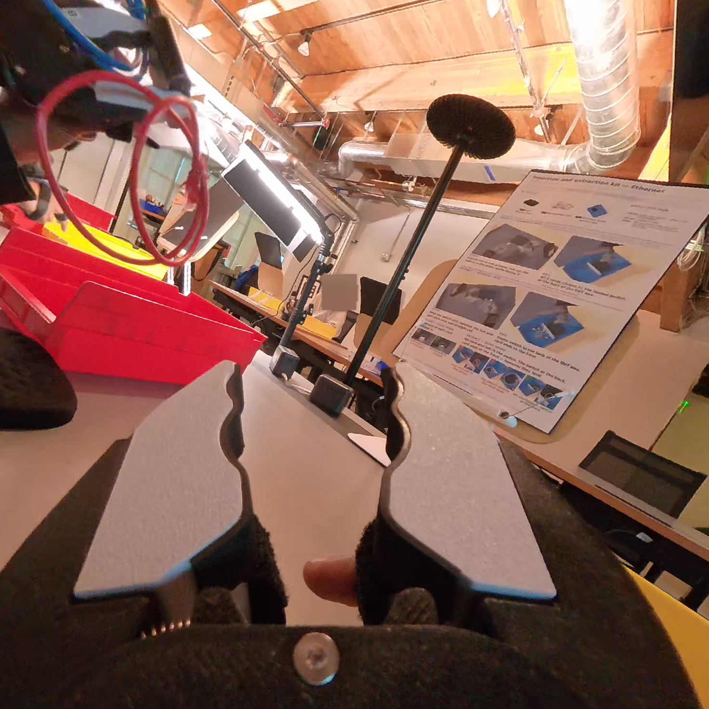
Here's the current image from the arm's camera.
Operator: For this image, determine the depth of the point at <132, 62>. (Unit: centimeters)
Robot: It's 37.5 cm away.
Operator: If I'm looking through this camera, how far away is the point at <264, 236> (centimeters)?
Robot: Somewhere near 305.0 cm.
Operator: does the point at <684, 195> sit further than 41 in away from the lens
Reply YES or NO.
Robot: NO
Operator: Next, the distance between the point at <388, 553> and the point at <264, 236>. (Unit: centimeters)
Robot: Estimated: 320.2 cm.
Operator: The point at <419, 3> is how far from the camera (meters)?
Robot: I'd say 3.415 m.
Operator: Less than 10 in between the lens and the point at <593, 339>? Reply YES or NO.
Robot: NO
